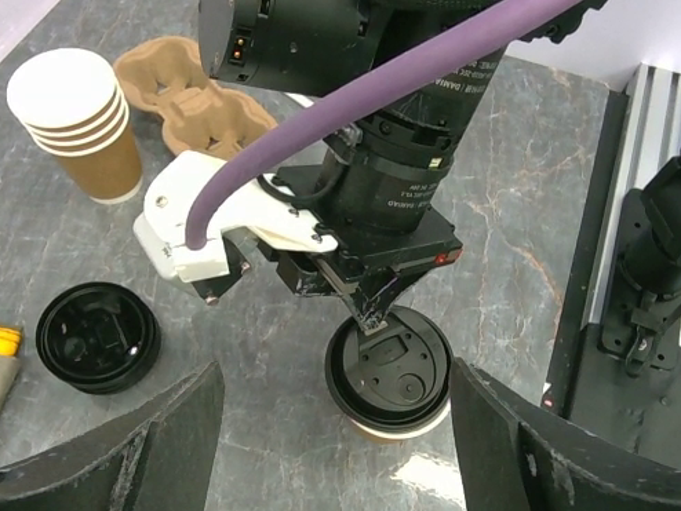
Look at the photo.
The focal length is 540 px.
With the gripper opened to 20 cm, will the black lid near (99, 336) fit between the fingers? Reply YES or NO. YES.
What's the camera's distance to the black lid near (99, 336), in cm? 45.4 cm.
